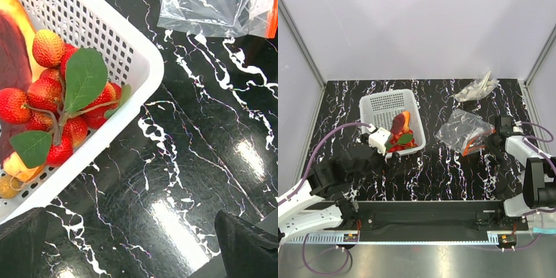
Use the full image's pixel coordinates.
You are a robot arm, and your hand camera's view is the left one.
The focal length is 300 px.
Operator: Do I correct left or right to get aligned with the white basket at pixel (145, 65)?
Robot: Relative to the end effector, the white basket at pixel (145, 65) falls on the right.
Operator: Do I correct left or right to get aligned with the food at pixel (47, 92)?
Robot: Relative to the end effector, the food at pixel (47, 92) falls on the left.
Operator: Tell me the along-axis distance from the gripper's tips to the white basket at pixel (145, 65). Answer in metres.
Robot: Along the gripper's pointing direction, the white basket at pixel (145, 65) lies ahead of the fingertips by 0.209 m.
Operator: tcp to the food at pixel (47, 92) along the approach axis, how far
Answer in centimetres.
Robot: Depth-wise, along the approach, the food at pixel (47, 92) lies in front of the fingers by 17.7 cm.
